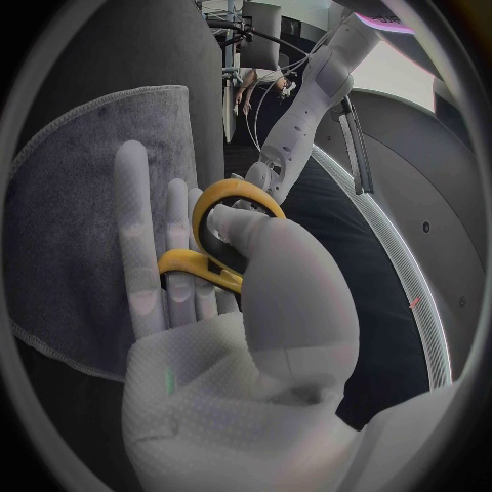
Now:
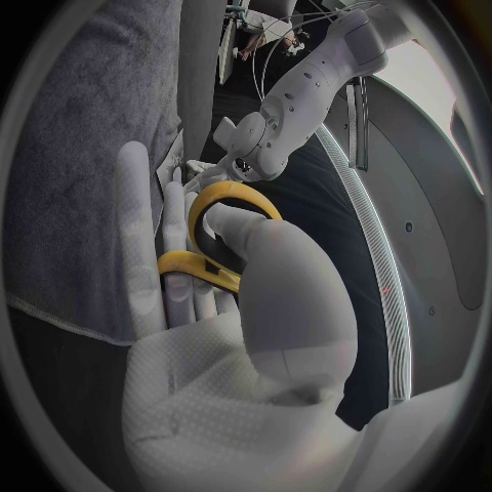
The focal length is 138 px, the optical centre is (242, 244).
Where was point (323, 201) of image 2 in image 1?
[339, 230]
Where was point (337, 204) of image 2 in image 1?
[353, 229]
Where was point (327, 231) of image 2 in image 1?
[347, 259]
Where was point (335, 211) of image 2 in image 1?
[353, 237]
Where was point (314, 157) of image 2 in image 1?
[324, 189]
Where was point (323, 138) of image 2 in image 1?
[330, 168]
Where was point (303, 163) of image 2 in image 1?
[315, 198]
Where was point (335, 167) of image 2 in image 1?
[346, 192]
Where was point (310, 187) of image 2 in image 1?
[324, 220]
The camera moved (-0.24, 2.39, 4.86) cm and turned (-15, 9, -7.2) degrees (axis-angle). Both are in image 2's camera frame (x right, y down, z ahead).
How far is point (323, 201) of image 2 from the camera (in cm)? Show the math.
Match in image 1: (339, 230)
Lens distortion: too large to triangulate
Depth ≈ 117.5 cm
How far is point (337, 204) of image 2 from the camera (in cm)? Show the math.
Match in image 1: (353, 229)
Lens distortion: too large to triangulate
Depth ≈ 120.9 cm
